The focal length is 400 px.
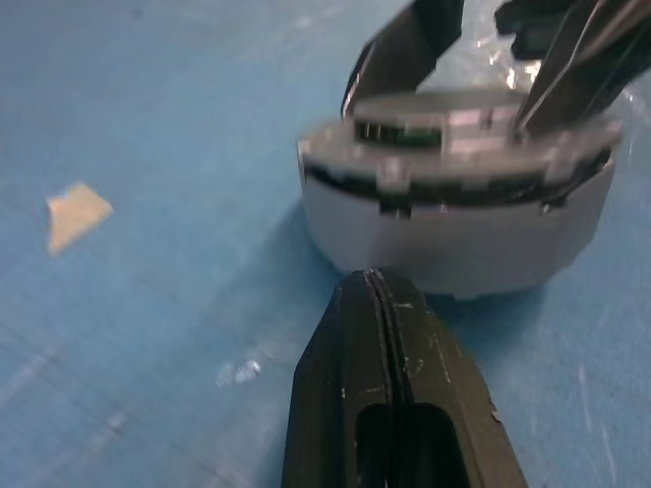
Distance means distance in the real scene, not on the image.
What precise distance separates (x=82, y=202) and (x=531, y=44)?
18.8 centimetres

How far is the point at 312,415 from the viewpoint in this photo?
57 millimetres

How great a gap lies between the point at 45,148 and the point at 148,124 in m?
0.048

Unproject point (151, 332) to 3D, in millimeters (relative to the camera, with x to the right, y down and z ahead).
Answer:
(-56, 28, 124)

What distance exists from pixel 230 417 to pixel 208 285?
4.6 cm

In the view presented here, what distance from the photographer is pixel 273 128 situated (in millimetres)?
196

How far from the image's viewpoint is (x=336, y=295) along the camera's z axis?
3.15 inches

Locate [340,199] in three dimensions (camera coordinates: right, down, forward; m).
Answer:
(0.003, -0.012, 0.102)

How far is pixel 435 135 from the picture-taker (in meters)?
0.101

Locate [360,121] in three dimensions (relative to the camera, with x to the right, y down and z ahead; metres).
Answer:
(0.009, -0.037, 0.120)

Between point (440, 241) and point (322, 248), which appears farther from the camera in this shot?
point (322, 248)

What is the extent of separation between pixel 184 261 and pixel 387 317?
0.310ft

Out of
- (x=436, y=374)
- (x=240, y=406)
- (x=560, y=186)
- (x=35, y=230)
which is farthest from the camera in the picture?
(x=35, y=230)

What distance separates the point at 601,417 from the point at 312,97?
18.9cm

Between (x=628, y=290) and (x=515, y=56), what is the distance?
0.328 feet

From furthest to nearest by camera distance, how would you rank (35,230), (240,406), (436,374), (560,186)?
(35,230) → (240,406) → (560,186) → (436,374)

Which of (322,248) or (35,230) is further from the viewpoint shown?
(35,230)

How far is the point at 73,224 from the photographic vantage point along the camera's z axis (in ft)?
0.504

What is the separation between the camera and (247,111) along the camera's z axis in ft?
0.677

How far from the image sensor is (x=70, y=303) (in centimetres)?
13.1

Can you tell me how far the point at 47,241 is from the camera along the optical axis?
14.8 centimetres

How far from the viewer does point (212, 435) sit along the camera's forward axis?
4.17 inches

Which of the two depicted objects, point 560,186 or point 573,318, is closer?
point 560,186
